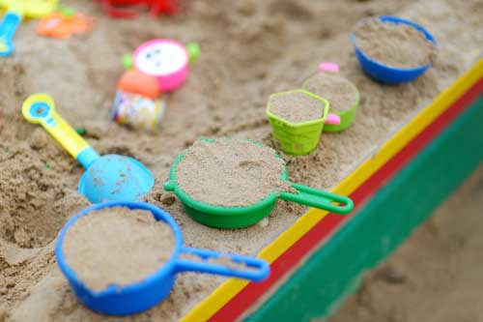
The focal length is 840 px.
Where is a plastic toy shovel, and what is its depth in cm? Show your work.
Pixel: (97, 166)
Opposite edges: (25, 101), (139, 198)
Size in pixels = √((139 − 25)² + (198 − 101)²) = 150 px
Physical size ≈ 16.5 cm
Depth = focal length × physical size / size in pixels = 840 × 16.5 / 150 = 92.4 cm
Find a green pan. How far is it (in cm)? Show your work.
Pixel: (255, 209)
Opposite edges: (164, 188), (352, 203)
Size in pixels = √((352 − 164)² + (203 − 188)²) = 189 px
Physical size ≈ 18.5 cm
Depth = focal length × physical size / size in pixels = 840 × 18.5 / 189 = 82.2 cm
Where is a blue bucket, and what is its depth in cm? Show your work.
Pixel: (157, 278)
Opposite edges: (65, 275), (266, 263)
Size in pixels = √((266 − 65)² + (275 − 263)²) = 201 px
Physical size ≈ 17.8 cm
Depth = focal length × physical size / size in pixels = 840 × 17.8 / 201 = 74.4 cm
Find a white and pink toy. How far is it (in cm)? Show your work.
Pixel: (165, 61)
Opposite edges: (133, 57), (192, 61)
Size in pixels = √((192 − 133)² + (61 − 57)²) = 59 px
Physical size ≈ 8.0 cm
Depth = focal length × physical size / size in pixels = 840 × 8.0 / 59 = 113.9 cm
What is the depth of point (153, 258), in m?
0.746
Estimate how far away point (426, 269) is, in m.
1.122
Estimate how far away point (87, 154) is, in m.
0.943
